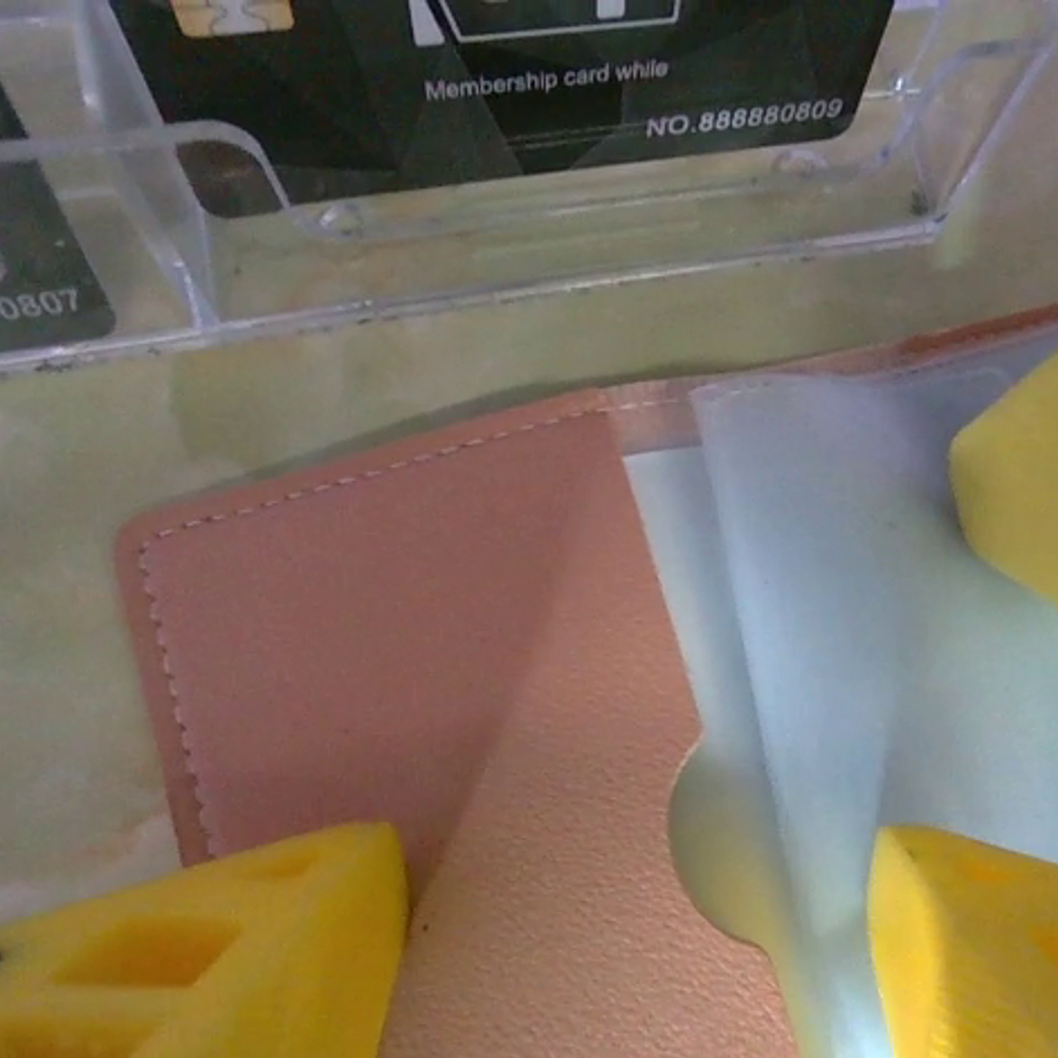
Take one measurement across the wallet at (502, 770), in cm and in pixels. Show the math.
Actual size ≈ 5.9 cm
Edges: (178, 834), (700, 732)
Size in pixels = √((700 − 178)² + (834 − 732)²) = 532 px
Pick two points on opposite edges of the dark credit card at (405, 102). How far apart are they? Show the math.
Actual size ≈ 8.6 cm
Edges: (158, 102), (859, 102)
Size in pixels = 859 − 158 = 701 px
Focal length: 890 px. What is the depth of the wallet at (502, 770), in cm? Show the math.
Distance = focal length × actual size / size in pixels = 890 × 5.9 / 532 = 9.9 cm
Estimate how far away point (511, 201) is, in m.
0.117
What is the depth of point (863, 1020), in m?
0.097
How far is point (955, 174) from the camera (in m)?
0.127
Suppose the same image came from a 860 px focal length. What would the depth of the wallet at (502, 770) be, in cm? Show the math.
Distance = focal length × actual size / size in pixels = 860 × 5.9 / 532 = 9.5 cm
